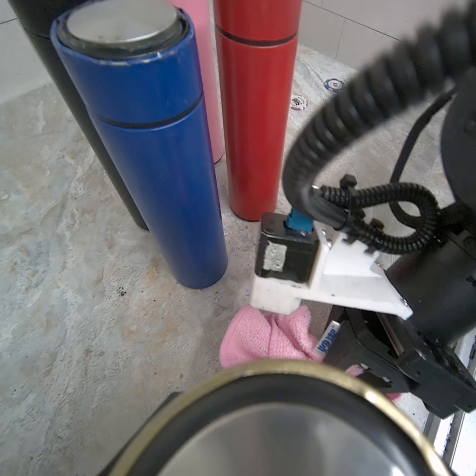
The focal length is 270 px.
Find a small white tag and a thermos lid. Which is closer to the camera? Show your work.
Small white tag: pixel (327, 339), depth ~ 18.9 cm
Thermos lid: pixel (107, 28), depth ~ 11.9 cm
Depths: 11.9 < 18.9
Closer to the camera: thermos lid
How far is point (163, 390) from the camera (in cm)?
24.5
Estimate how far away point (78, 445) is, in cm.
22.1
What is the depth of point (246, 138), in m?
0.248
